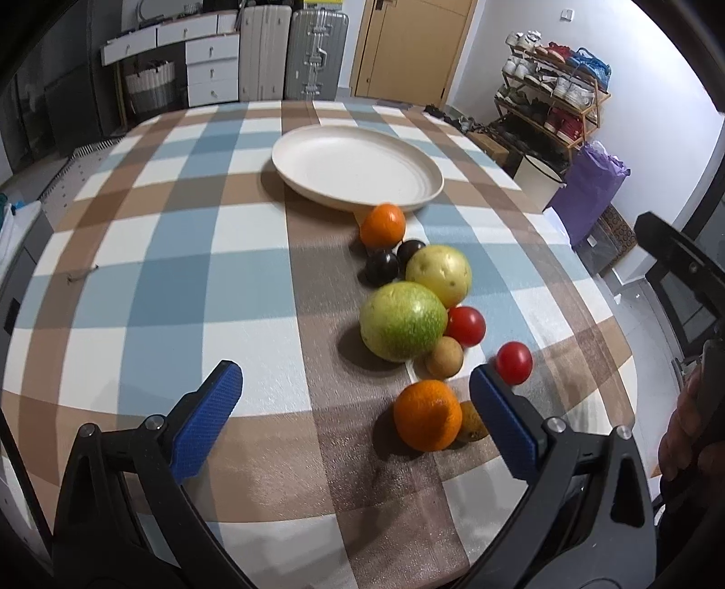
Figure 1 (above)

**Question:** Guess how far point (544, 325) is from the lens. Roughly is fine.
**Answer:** 248mm

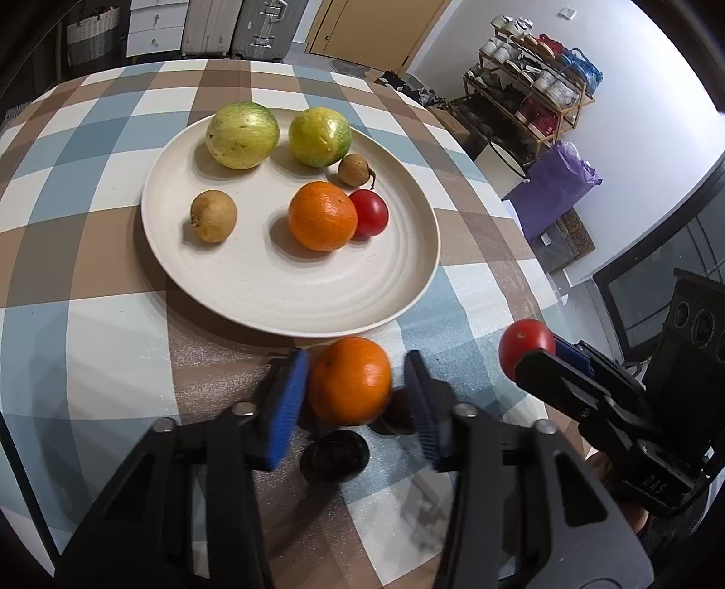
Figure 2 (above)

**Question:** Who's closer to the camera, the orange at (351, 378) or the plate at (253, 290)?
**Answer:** the orange

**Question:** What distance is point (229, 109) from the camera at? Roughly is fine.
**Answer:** 158mm

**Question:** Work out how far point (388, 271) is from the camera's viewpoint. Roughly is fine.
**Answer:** 204mm

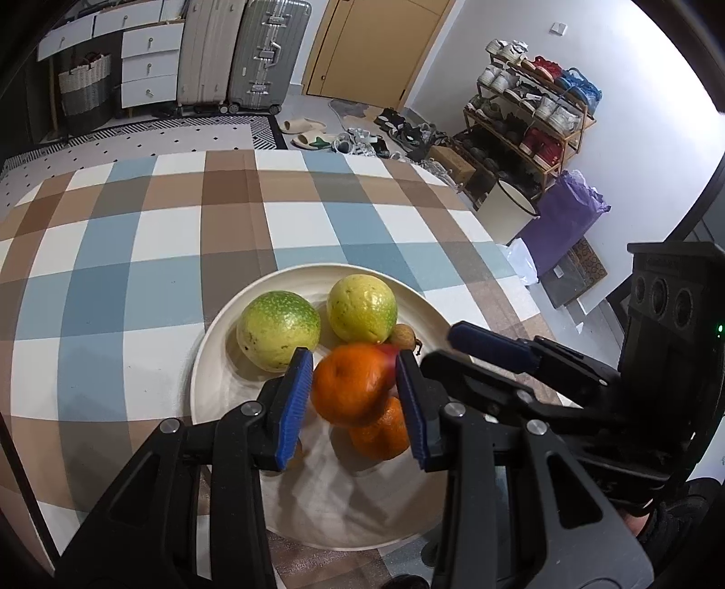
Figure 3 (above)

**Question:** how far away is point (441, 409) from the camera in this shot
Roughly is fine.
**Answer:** 76mm

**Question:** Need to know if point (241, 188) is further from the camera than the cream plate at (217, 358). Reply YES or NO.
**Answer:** YES

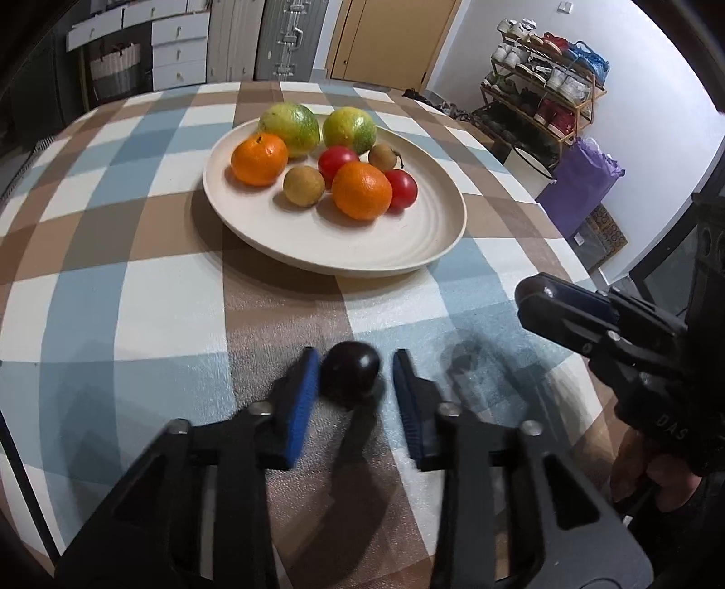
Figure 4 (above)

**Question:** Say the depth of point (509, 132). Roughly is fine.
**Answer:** 1376mm

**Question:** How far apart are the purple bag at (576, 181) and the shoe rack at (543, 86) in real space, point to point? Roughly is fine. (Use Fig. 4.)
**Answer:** 605mm

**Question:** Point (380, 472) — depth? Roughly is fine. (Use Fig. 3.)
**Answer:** 169mm

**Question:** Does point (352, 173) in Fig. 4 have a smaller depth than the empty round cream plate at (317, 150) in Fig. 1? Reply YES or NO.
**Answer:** YES

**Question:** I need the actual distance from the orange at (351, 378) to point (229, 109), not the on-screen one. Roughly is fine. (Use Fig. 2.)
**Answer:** 193mm

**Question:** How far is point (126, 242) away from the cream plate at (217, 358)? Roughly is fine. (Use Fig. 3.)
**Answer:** 166mm

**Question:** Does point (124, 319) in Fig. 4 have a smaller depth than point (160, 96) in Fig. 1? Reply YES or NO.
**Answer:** YES

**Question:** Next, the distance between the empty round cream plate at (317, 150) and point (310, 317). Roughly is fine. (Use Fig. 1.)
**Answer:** 268mm

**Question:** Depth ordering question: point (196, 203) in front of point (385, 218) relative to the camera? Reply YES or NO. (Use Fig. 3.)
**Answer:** YES

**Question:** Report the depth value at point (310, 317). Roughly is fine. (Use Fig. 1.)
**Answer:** 210mm

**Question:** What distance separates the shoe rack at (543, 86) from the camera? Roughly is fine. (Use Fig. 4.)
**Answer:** 1004mm

